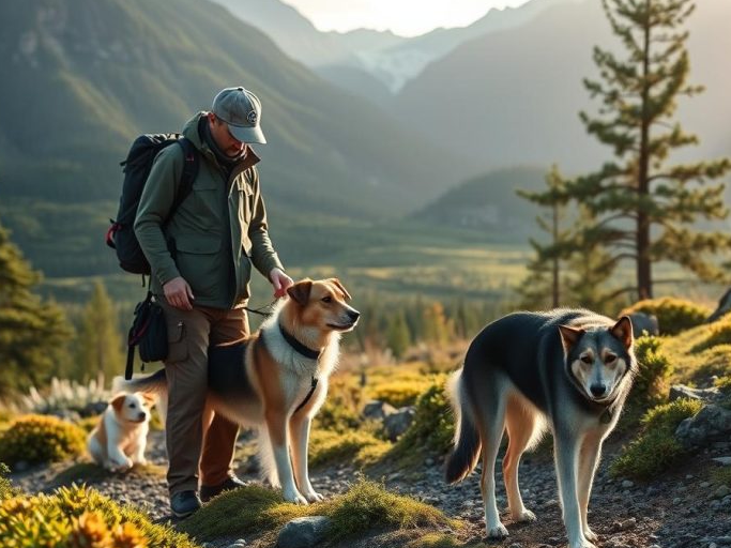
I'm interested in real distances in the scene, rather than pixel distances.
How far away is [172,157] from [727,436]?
533 centimetres

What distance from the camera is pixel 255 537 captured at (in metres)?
6.75

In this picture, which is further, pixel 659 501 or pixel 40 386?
pixel 40 386

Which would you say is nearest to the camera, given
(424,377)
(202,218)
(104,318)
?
(202,218)

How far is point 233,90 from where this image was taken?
7.23m

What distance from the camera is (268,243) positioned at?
802 centimetres

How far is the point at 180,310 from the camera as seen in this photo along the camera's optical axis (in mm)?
7335

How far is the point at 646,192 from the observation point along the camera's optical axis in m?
24.7

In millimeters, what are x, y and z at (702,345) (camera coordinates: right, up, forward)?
(4446, -939, 11122)

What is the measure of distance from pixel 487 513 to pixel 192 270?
10.7 feet

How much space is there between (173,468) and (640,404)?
4.86 meters

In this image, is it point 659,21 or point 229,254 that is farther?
point 659,21

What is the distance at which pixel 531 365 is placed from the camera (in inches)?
233

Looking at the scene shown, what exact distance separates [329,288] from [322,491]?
10.3 ft

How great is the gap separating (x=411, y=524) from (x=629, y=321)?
7.69 feet

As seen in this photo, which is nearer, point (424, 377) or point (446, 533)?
point (446, 533)

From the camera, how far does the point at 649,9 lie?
25.2 meters

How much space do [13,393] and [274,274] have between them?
20.0m

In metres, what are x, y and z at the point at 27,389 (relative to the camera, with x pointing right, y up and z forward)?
(-12.14, -4.13, 29.74)

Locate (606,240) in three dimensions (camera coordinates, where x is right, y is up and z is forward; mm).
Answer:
(7377, 1033, 25770)

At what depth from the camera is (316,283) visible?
7.20m

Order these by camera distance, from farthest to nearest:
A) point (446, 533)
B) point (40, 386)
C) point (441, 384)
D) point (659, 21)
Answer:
1. point (40, 386)
2. point (659, 21)
3. point (441, 384)
4. point (446, 533)

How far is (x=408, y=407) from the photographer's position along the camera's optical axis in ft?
40.8
